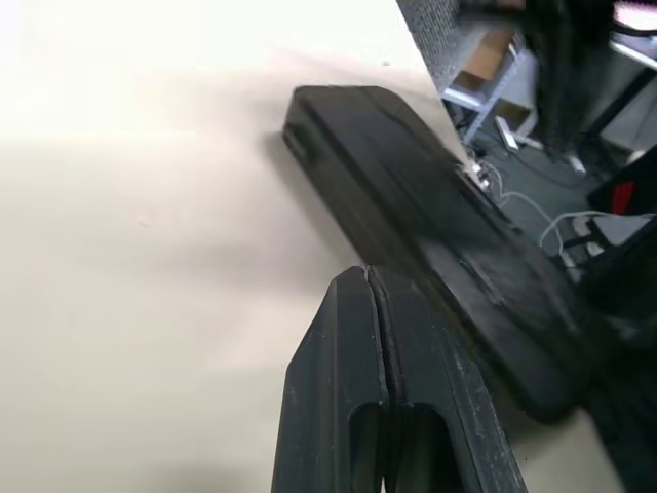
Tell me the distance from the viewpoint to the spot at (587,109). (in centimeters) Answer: about 18.7cm
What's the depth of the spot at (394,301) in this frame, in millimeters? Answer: about 74mm
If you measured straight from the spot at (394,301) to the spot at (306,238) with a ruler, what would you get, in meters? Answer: about 0.120m
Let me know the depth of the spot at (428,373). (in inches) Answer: about 2.4in
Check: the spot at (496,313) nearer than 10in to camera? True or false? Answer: true
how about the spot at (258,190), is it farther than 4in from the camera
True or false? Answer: true
